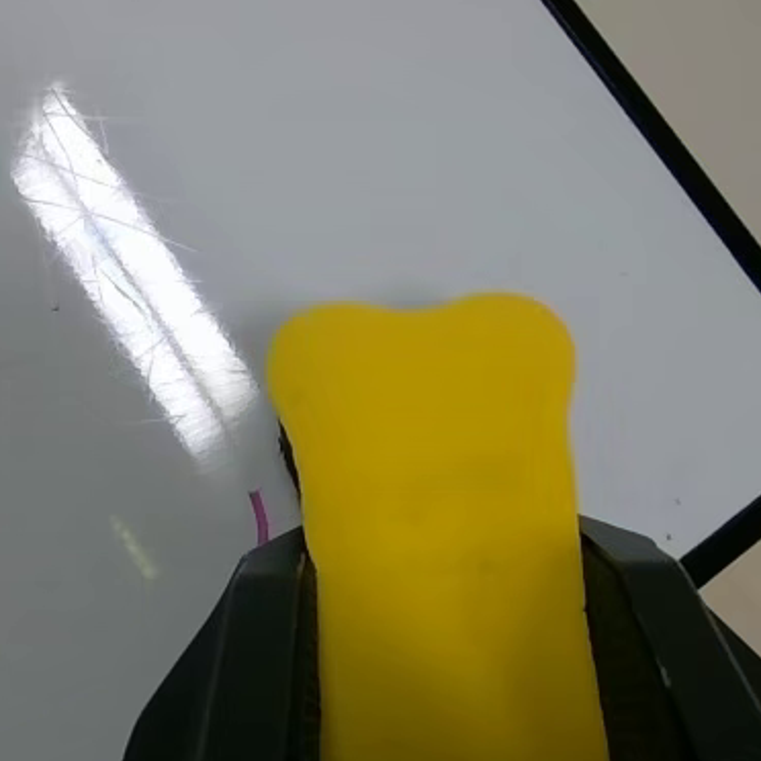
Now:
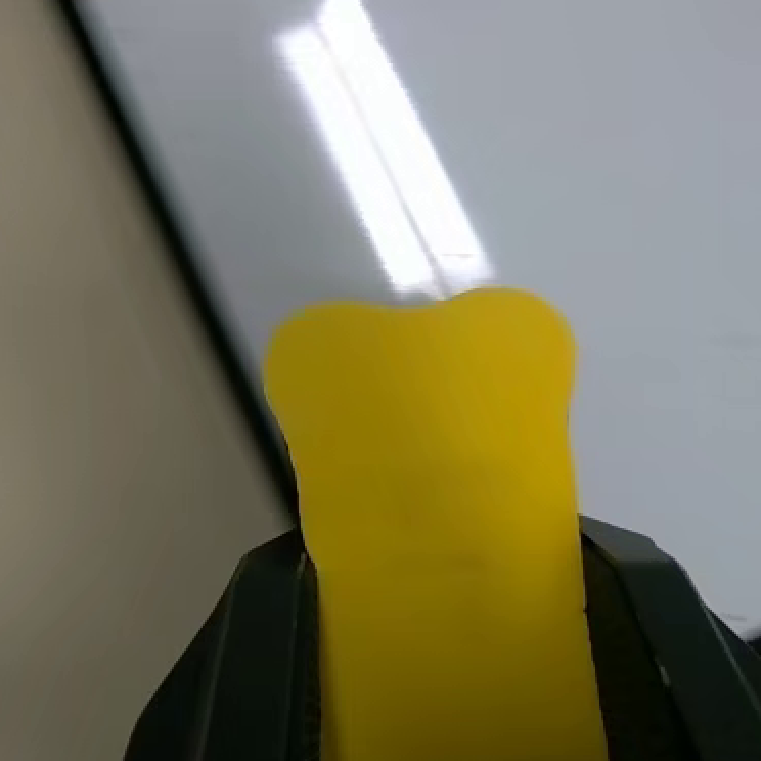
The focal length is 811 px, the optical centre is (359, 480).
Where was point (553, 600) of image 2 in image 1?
moved
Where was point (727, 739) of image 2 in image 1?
on the gripper
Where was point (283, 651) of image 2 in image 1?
on the gripper
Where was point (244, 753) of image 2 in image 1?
on the gripper
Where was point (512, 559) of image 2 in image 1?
moved
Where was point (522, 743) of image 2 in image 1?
moved
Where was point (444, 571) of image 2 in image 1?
moved
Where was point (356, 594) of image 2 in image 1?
moved
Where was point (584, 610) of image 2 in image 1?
on the gripper
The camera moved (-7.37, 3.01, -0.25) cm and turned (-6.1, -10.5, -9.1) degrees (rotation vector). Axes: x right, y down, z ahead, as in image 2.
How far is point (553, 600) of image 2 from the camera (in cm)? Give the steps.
In image 1: it moved, so can't triangulate
Estimated depth ≈ 8.0 cm
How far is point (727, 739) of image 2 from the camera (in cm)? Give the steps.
In image 1: it moves with the camera, so can't triangulate
Estimated depth ≈ 6.2 cm
